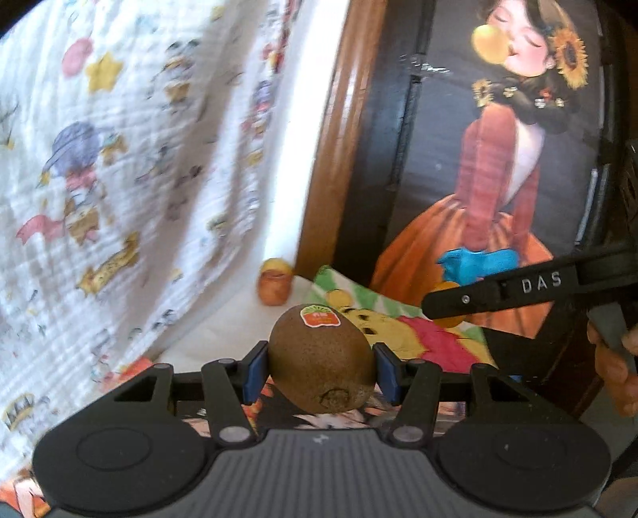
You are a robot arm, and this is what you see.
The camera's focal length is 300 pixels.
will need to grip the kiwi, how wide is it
The kiwi: about 1.9 inches.
